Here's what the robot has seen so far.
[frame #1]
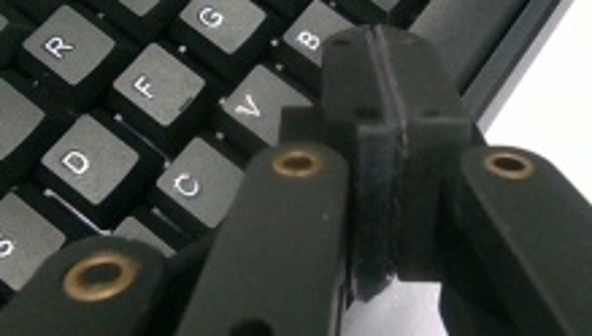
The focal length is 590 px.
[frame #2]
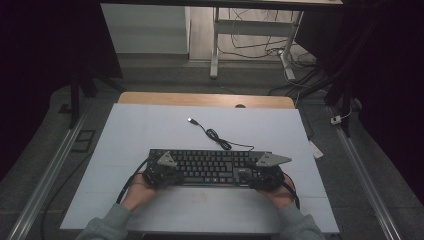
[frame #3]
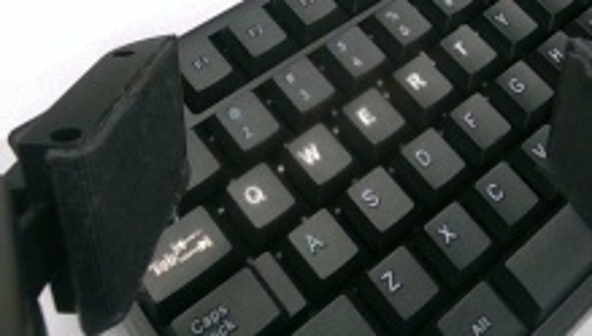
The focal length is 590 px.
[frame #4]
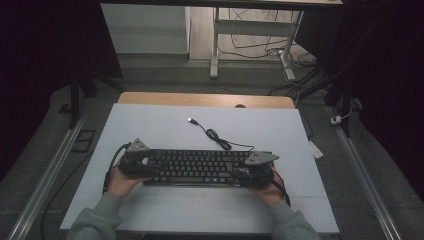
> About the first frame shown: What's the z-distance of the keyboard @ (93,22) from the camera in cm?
11.8 cm.
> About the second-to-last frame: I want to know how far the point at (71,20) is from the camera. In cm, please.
19.1 cm.
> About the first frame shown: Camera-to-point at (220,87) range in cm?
11.8 cm.
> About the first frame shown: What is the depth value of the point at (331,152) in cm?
8.1 cm.
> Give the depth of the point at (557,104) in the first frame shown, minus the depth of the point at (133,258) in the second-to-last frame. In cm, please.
4.7 cm.
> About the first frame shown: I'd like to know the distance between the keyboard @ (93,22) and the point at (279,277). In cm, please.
8.0 cm.
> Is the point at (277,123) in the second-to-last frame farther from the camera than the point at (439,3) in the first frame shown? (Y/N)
Y.
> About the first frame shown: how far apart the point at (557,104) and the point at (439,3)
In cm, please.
4.1 cm.
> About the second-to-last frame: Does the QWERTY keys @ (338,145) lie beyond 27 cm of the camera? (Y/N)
N.
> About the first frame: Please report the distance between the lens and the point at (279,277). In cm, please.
6.1 cm.
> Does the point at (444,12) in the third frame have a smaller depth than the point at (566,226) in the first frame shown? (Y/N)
N.
